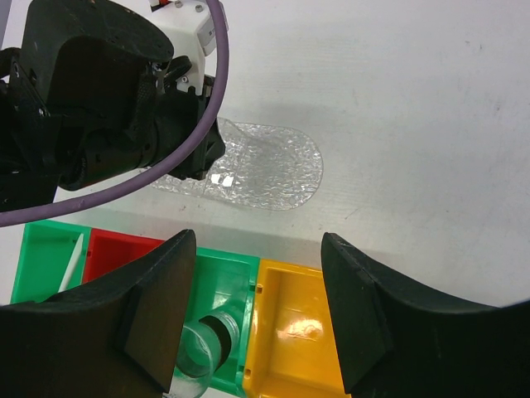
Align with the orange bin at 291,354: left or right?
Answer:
Right
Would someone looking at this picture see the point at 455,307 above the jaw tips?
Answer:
No
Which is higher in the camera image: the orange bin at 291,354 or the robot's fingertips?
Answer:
The robot's fingertips
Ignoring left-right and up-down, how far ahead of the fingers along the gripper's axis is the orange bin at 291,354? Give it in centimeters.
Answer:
3.4 centimeters
